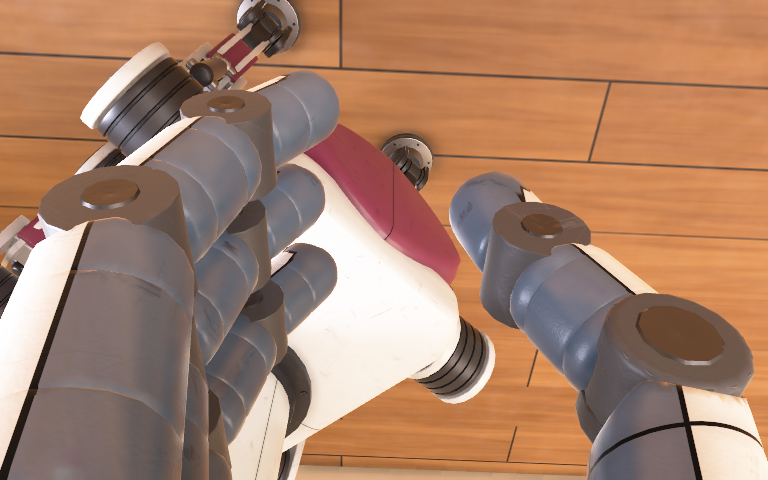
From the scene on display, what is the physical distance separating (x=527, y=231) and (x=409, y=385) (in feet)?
4.351

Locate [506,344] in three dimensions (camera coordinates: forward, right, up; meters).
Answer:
(1.308, 0.276, -0.235)

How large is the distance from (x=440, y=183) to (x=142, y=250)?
3.342ft

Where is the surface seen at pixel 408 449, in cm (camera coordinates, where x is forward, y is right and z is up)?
(153.6, 6.5, -55.4)

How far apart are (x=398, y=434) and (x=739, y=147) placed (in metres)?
1.008

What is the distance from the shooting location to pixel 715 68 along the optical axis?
37.09 inches

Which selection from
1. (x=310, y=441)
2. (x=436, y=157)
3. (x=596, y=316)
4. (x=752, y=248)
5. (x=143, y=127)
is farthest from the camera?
(x=310, y=441)

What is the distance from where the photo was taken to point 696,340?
8.8 cm

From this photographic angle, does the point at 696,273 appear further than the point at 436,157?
Yes

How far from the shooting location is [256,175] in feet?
0.330

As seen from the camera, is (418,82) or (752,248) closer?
(418,82)

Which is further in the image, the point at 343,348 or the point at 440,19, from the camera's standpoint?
the point at 440,19

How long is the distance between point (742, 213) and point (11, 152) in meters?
1.357

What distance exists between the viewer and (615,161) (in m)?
1.041

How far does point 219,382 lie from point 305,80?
62 millimetres

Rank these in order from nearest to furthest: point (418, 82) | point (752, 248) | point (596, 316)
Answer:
1. point (596, 316)
2. point (418, 82)
3. point (752, 248)

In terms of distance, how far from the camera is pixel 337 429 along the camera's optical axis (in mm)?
1493

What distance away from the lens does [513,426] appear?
4.836 ft

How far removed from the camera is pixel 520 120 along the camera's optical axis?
999 mm

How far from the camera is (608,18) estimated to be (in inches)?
35.45

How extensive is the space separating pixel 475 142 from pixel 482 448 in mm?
884

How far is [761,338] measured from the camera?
4.214ft

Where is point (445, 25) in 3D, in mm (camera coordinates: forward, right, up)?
(910, 96, 336)
